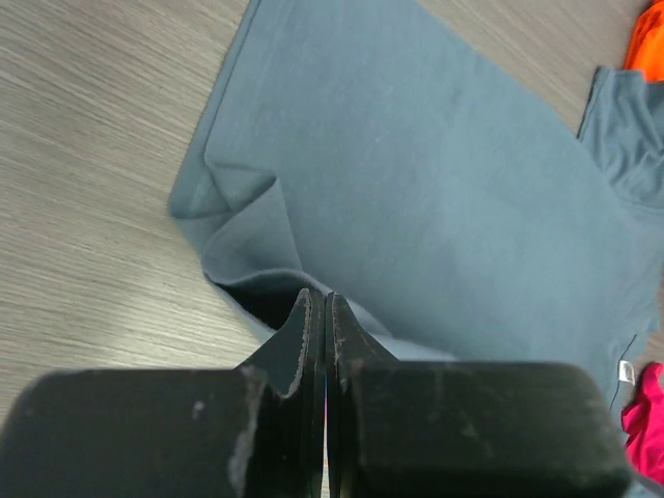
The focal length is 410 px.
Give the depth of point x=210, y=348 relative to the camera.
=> Its depth is about 29.6 centimeters.
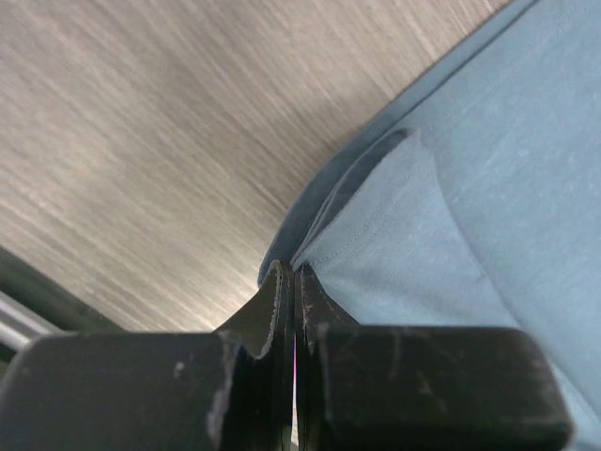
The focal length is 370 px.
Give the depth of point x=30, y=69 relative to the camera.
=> Its depth is about 16.5 centimeters.
